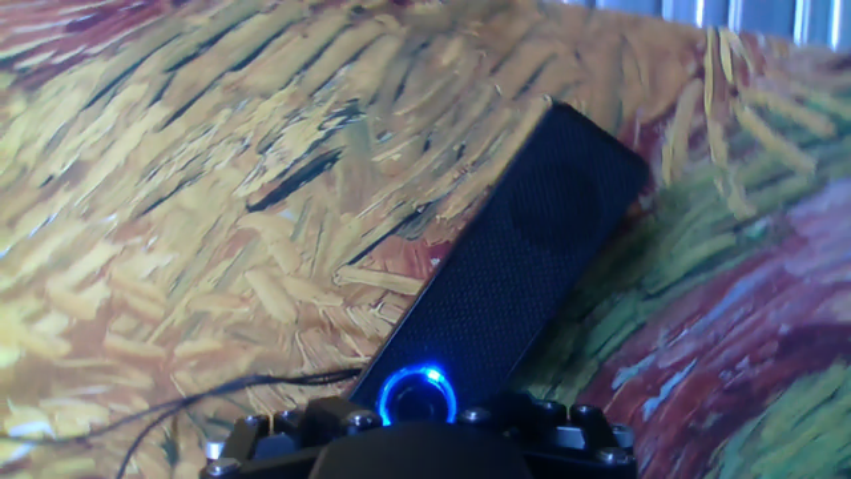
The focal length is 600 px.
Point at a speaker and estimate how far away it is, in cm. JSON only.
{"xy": [568, 186], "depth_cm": 28.5}
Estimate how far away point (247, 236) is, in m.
0.341
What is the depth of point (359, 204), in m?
0.342
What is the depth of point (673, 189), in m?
0.343
